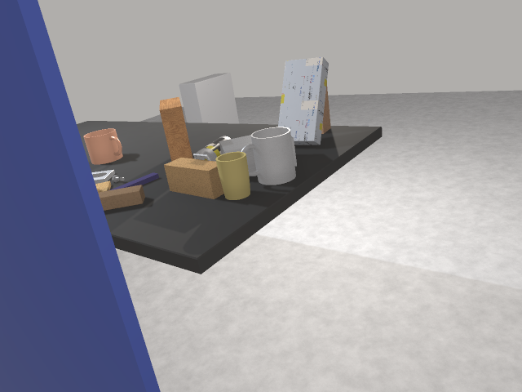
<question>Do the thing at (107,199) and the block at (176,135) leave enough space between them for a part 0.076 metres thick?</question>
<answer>yes</answer>
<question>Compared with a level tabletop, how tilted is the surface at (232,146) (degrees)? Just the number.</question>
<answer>2</answer>
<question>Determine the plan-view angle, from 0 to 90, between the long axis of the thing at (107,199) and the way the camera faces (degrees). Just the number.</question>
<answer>87</answer>
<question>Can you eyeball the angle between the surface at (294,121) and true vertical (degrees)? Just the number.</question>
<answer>30</answer>
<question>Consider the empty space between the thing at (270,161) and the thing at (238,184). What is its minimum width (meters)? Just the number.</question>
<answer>0.005</answer>
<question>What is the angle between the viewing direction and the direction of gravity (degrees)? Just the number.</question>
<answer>68</answer>
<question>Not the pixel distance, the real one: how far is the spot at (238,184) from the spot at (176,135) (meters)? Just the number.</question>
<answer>0.283</answer>
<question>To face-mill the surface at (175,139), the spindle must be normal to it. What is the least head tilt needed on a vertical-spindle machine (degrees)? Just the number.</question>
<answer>90</answer>
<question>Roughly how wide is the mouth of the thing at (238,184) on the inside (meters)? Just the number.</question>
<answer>0.053</answer>
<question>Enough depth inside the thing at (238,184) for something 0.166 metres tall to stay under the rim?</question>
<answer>no</answer>
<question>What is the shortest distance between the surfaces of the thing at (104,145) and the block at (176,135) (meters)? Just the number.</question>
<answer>0.153</answer>
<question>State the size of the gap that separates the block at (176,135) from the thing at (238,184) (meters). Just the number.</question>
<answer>0.210</answer>
